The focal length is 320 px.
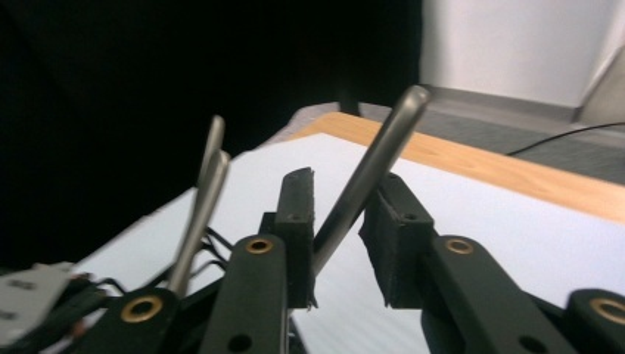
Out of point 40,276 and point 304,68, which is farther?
point 304,68

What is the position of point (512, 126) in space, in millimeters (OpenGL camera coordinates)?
(955, 240, -1518)

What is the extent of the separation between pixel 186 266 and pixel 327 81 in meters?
1.470

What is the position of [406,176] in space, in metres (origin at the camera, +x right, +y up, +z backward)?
(0.118, 0.000, -0.402)

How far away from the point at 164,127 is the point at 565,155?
1.549 metres

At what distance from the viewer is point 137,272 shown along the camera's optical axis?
0.363 meters

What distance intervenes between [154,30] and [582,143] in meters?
1.678

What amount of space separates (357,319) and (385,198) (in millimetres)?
216

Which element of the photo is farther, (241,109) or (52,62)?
(241,109)

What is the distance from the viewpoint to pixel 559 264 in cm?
27.0

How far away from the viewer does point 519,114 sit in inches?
61.32

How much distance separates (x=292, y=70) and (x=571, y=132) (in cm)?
124.6

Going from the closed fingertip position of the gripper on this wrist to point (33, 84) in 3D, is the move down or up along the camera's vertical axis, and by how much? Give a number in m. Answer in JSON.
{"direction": "up", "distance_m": 0.254}

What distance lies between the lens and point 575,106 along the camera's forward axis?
4.603ft

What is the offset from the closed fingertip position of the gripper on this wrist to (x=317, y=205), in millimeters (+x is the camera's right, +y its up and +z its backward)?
(-2, -29, -275)

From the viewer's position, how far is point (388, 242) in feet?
0.267

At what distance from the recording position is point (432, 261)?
0.230ft

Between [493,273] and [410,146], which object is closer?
[493,273]

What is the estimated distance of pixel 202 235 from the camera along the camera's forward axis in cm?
17.3

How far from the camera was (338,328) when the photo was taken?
26.7cm

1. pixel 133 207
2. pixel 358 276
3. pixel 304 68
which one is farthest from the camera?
pixel 304 68

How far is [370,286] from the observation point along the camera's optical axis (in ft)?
0.954

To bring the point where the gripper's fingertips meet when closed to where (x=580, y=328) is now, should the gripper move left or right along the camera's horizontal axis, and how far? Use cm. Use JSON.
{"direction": "right", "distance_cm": 3.7}

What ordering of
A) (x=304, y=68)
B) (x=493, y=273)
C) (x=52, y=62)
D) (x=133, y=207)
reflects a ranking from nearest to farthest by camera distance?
(x=493, y=273)
(x=52, y=62)
(x=133, y=207)
(x=304, y=68)

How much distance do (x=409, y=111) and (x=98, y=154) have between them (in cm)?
117.2

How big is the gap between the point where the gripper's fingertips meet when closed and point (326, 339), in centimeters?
19.6

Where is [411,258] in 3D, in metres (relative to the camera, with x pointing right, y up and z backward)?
(0.024, -0.020, -0.078)
